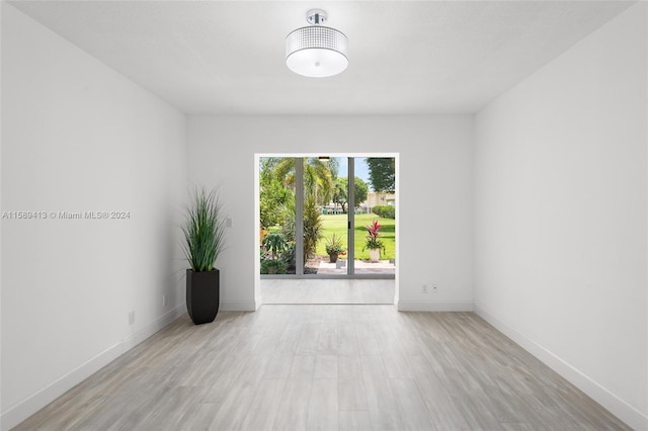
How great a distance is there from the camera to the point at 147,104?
401 centimetres

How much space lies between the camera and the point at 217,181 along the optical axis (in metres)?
5.06

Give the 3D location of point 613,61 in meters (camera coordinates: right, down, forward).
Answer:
(1.94, -1.03, 2.53)

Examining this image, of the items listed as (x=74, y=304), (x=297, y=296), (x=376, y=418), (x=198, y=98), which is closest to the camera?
(x=376, y=418)

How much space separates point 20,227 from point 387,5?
2722 mm

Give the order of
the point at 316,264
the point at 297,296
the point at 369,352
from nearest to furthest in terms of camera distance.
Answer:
the point at 369,352 < the point at 297,296 < the point at 316,264

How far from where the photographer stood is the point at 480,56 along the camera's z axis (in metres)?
3.13

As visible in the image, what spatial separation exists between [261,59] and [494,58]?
1956 mm

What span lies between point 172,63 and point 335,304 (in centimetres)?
368

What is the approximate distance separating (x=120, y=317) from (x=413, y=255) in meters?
3.48

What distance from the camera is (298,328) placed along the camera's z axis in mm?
4316

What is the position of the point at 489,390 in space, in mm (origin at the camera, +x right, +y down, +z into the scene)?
(1226, 1293, 2797)

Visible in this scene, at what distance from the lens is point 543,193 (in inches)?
133

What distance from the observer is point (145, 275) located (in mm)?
3959

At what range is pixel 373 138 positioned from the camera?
5.05 metres

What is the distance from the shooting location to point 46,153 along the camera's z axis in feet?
8.62

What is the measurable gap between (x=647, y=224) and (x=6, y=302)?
3898mm

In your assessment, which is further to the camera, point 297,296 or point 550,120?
point 297,296

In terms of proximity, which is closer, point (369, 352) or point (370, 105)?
point (369, 352)

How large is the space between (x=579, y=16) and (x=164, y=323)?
4.73 meters

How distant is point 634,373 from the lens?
2346 mm

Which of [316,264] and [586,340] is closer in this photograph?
[586,340]

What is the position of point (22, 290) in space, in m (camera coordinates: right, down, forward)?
(-1.93, 0.48, 2.42)
